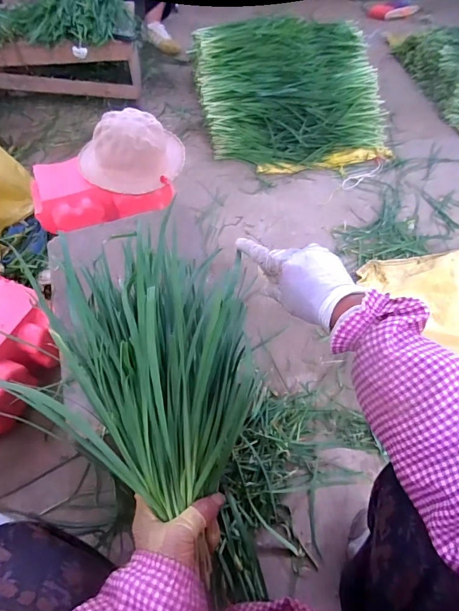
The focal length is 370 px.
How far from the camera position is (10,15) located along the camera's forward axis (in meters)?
1.224

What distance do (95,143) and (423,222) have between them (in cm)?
91.3

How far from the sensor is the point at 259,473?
0.668 meters

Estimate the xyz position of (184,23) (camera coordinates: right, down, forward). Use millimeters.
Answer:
(-216, -1371, 1818)

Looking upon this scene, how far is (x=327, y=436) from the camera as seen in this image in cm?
74.4

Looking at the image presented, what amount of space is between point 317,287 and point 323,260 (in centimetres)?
4.0

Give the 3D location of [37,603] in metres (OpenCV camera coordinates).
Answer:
(-0.145, 0.225, 0.283)

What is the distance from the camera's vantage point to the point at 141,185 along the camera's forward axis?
0.884m

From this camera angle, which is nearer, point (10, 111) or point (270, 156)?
point (270, 156)

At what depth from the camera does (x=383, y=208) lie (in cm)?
112.1

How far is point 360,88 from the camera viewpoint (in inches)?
47.93

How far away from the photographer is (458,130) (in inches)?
52.51

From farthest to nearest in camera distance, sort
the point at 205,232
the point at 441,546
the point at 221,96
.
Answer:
the point at 221,96 > the point at 205,232 > the point at 441,546

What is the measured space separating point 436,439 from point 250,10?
228.0cm

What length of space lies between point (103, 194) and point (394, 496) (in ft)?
2.856

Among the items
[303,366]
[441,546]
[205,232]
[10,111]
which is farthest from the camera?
[10,111]

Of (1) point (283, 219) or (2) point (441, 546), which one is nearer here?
(2) point (441, 546)

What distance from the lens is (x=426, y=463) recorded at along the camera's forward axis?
1.006 ft

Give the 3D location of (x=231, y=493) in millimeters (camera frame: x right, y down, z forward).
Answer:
(3, 322, 642)

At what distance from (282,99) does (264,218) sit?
0.413 meters

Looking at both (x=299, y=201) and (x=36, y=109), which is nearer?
(x=299, y=201)

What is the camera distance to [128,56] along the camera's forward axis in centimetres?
124.9

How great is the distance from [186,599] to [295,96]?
4.213 feet
